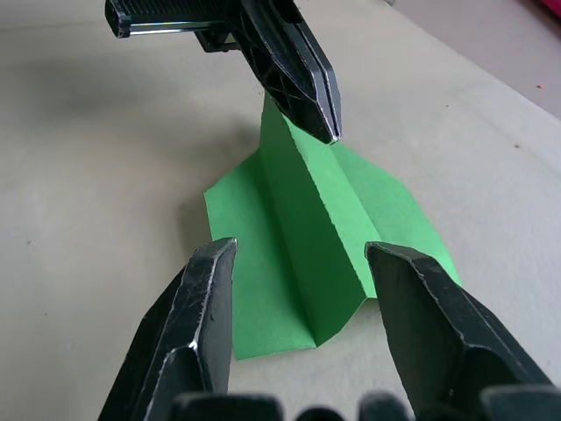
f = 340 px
> Work out how far the point at column 475, row 313 is from the camera's viewpoint.
Around 6.3 cm.
> depth check: the point at column 443, row 293 beyond the point at column 72, row 401? (yes/no)
No.
> the depth at the point at column 302, row 179?
Around 15.6 cm.
> how much behind the point at column 206, row 49 is the point at column 459, row 67
Around 9.4 cm.
